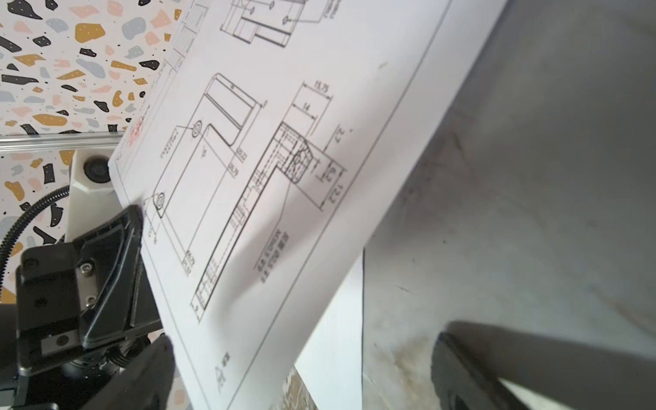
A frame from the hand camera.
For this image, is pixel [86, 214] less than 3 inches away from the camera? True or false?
false
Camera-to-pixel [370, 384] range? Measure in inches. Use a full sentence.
From the viewpoint of this photo, pixel [370, 384] is 5.6 inches away.
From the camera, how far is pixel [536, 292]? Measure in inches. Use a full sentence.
The distance between the camera and pixel [536, 292] comes out to 2.9 inches.
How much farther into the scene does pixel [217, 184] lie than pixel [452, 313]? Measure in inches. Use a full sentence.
Along the depth axis, pixel [217, 184] lies beyond pixel [452, 313] by 0.9 inches.
